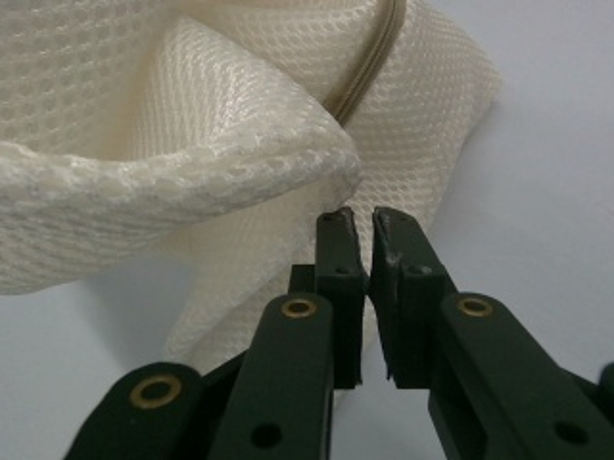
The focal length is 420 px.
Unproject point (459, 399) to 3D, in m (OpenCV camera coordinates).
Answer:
(0.026, 0.028, 0.068)

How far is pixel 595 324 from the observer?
140mm

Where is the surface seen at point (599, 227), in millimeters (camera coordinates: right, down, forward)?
(115, -1, 155)

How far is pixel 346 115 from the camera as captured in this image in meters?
0.165

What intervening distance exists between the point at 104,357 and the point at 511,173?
0.673 ft

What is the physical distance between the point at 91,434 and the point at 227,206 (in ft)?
0.176

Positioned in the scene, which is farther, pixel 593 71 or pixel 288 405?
pixel 593 71

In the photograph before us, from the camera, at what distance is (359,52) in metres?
0.161

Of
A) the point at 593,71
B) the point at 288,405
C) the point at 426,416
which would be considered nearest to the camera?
the point at 288,405

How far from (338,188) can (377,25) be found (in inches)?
2.78

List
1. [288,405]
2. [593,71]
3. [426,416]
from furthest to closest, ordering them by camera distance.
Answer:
1. [593,71]
2. [426,416]
3. [288,405]

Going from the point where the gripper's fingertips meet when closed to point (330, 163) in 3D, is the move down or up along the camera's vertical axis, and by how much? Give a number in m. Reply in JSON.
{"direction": "up", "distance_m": 0.025}

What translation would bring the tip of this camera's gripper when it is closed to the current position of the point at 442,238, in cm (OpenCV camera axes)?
(4.0, -0.3, 6.3)

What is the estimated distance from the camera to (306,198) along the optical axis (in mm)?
142

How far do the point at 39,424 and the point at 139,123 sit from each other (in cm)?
14.2

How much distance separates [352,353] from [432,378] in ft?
0.052

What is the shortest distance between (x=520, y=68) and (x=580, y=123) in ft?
0.150

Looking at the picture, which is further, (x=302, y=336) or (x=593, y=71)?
(x=593, y=71)

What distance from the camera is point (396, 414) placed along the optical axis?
0.146 metres

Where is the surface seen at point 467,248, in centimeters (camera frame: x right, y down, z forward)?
(6.7, 0.8, 16.9)

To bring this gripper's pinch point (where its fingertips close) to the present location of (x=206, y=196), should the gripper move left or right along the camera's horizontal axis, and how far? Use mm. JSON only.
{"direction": "left", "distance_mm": 39}

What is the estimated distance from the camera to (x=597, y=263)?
149 millimetres

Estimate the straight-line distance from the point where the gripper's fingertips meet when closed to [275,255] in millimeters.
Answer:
46

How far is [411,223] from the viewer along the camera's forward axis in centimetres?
9.9

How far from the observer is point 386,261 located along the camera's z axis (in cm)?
8.6

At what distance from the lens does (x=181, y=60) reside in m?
0.171

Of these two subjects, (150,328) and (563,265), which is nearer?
(563,265)
